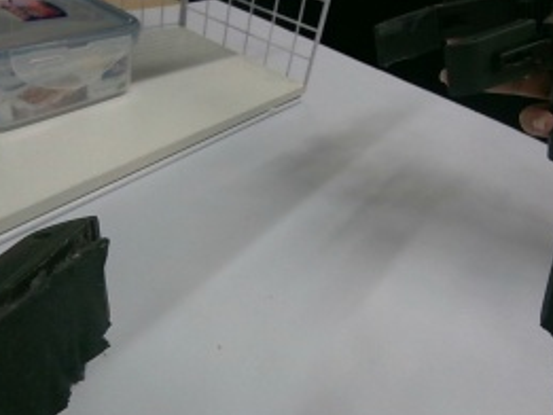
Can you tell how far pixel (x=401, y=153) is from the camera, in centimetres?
39.8 cm.
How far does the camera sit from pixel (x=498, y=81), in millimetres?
208 mm.
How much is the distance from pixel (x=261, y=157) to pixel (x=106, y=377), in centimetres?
19.9 cm.
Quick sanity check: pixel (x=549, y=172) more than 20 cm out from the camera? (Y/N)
Y.
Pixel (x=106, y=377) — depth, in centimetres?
17.9 cm.
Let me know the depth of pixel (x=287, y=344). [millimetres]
211 mm.
